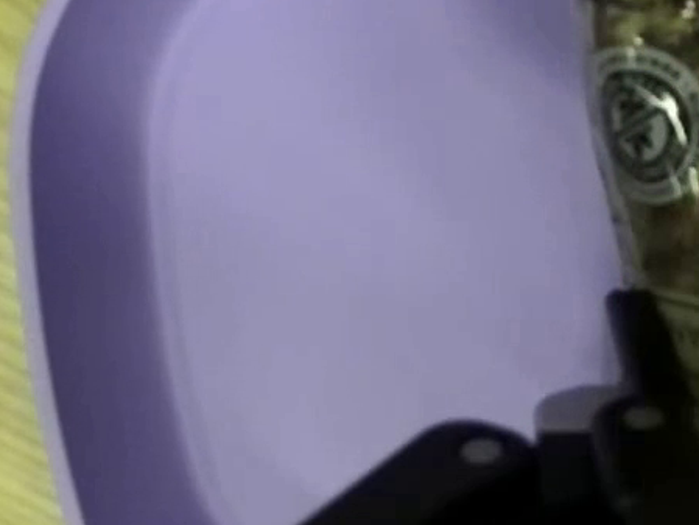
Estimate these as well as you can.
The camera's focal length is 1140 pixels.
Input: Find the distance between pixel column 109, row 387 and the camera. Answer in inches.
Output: 9.0
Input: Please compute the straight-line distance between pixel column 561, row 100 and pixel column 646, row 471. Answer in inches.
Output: 4.7
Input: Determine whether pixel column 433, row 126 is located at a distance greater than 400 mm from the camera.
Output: Nope.
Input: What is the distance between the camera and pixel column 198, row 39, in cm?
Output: 22.2
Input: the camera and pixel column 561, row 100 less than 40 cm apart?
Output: Yep.
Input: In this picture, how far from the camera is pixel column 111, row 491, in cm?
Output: 22.9
